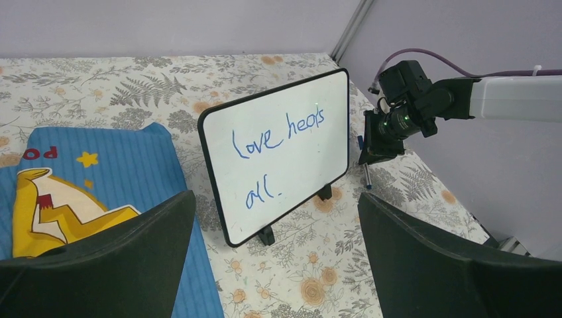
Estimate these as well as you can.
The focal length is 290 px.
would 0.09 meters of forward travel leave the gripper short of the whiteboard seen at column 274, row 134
Yes.
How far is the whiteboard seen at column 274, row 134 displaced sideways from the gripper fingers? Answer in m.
0.010 left
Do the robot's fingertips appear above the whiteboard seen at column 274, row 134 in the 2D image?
No.
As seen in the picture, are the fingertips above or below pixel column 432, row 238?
Above.
